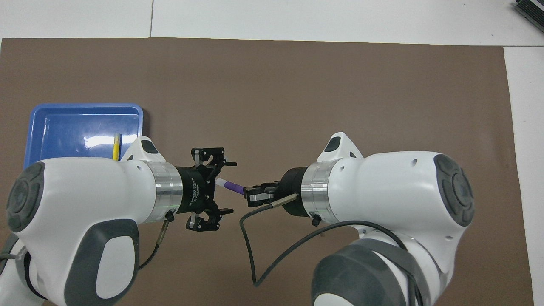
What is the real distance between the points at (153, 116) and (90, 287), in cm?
65.6
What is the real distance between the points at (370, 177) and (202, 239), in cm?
65.0
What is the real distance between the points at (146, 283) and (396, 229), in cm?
75.3
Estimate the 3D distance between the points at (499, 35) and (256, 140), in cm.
85.5
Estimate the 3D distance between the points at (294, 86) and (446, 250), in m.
0.705
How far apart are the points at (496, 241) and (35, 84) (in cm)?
147.4
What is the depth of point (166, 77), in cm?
91.6
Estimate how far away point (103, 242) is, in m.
0.317
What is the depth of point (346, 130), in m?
0.894
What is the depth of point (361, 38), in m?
0.938
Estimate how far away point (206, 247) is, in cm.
84.5
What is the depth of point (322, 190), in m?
0.361
